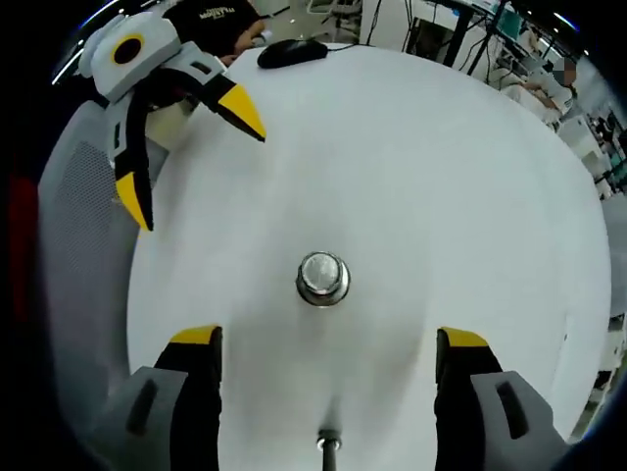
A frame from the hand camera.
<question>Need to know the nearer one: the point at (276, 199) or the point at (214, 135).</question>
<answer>the point at (276, 199)</answer>
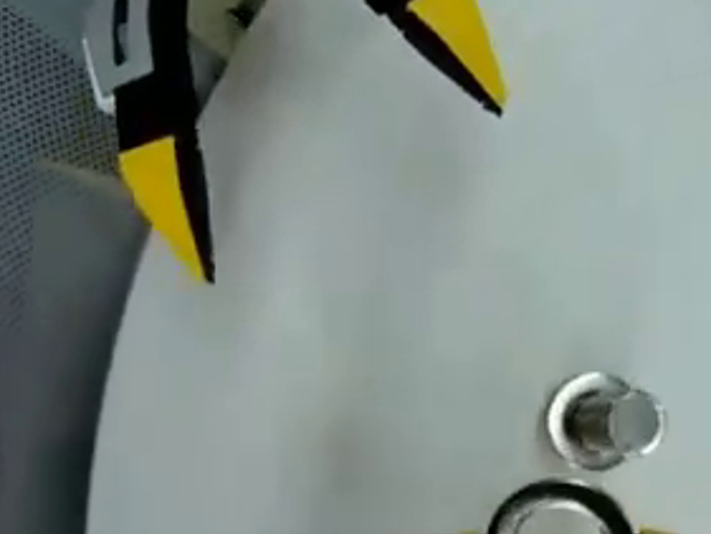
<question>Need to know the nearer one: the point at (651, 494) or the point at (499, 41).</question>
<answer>the point at (651, 494)</answer>
